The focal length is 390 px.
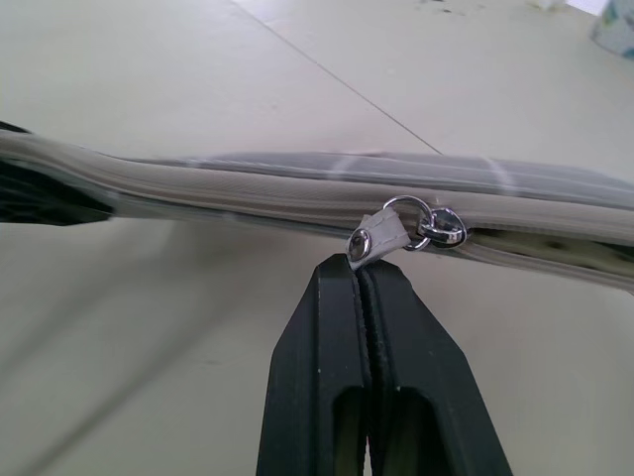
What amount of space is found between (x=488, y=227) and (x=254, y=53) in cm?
32.0

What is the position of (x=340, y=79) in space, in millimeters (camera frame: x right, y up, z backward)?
(25, 137, -339)

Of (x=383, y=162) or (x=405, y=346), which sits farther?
(x=383, y=162)

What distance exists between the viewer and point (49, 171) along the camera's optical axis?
115 millimetres

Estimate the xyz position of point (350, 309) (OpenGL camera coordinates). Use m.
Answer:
(0.007, -0.013, -0.069)

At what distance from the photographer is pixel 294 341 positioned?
0.065m

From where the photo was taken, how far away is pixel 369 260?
8.1 cm

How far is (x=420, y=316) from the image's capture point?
0.068 m

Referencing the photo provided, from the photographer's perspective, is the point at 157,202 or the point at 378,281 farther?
the point at 157,202

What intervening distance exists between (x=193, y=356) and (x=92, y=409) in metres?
0.041

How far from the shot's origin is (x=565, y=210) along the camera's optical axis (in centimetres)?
8.5

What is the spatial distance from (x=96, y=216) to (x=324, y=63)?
0.280 meters

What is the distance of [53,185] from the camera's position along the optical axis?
0.119 meters

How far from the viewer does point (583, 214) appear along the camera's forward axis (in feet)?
0.278

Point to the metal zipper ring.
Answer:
[422, 221]

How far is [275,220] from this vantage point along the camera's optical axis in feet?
0.331

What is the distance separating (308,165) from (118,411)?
122 mm

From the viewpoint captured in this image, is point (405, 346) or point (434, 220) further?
point (434, 220)
